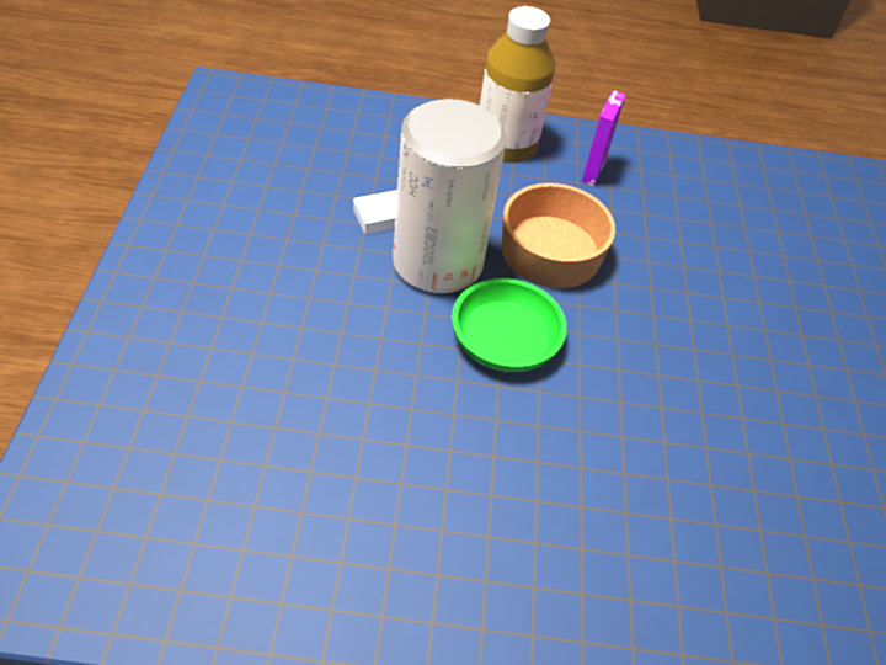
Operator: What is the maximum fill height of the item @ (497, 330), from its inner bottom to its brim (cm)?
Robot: Approx. 1.3 centimetres
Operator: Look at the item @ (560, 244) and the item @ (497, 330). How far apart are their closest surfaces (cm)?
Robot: Approx. 1.7 centimetres
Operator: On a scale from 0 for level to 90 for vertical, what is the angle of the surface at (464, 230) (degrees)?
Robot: Approx. 90 degrees
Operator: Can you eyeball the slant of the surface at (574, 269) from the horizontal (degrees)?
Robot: Approx. 85 degrees
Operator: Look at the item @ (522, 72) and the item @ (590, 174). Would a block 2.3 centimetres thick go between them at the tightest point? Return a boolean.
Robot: True
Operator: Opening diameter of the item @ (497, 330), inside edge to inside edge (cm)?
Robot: Approx. 7.0 centimetres
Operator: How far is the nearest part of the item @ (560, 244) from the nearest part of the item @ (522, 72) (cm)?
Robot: Approx. 6.2 centimetres
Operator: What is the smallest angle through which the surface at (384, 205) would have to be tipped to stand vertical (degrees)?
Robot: Approx. 90 degrees
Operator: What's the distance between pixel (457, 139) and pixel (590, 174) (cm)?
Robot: Approx. 20.0 centimetres
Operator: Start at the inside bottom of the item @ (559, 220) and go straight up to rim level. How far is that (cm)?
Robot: Approx. 2.9 centimetres
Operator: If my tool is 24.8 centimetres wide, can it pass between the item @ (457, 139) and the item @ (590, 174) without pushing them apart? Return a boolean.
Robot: False
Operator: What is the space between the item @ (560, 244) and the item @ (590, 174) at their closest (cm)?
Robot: Approx. 4.8 centimetres
